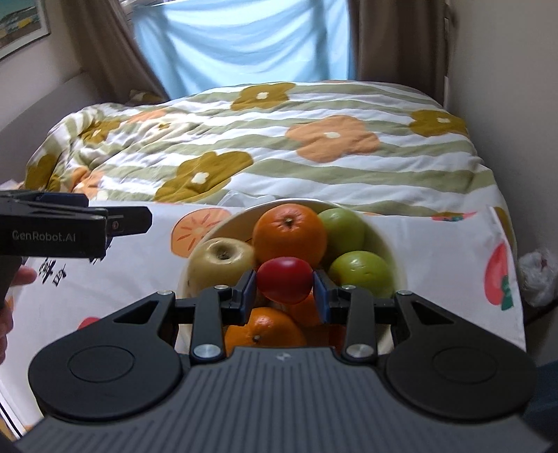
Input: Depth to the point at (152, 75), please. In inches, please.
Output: That's 54.4 in.
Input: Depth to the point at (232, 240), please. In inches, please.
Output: That's 8.5 in.
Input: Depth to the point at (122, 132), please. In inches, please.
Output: That's 40.3 in.
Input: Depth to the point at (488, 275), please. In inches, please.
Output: That's 7.9 in.
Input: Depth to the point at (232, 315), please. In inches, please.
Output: That's 3.8 in.
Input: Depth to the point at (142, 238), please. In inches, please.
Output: That's 12.7 in.
